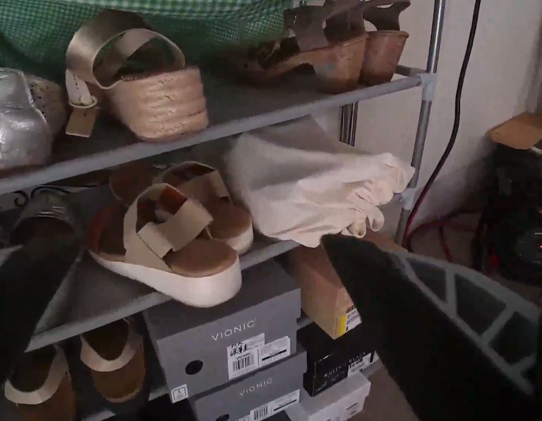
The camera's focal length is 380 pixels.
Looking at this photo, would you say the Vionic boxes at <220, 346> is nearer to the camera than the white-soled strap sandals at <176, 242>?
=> Nope.
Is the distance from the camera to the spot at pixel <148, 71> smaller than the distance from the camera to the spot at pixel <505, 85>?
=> Yep.
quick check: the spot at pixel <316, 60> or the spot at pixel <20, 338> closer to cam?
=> The spot at pixel <20, 338> is the nearer one.
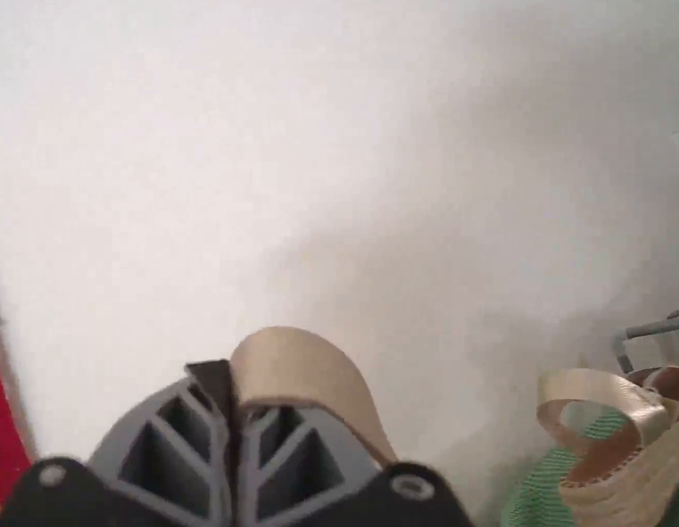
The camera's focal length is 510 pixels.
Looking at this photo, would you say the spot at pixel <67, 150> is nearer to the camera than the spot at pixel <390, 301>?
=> Yep.
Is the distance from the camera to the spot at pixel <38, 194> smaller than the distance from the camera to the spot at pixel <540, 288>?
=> Yep.
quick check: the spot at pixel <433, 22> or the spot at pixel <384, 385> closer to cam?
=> The spot at pixel <384, 385> is the nearer one.
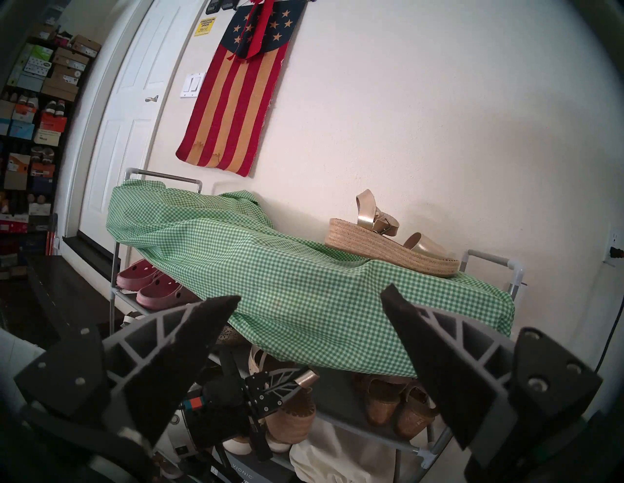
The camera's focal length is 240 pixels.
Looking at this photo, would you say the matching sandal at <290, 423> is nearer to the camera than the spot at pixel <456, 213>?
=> Yep.
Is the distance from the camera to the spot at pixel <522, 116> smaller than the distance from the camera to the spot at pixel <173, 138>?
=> Yep.
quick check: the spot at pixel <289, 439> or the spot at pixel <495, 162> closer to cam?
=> The spot at pixel <289, 439> is the nearer one.
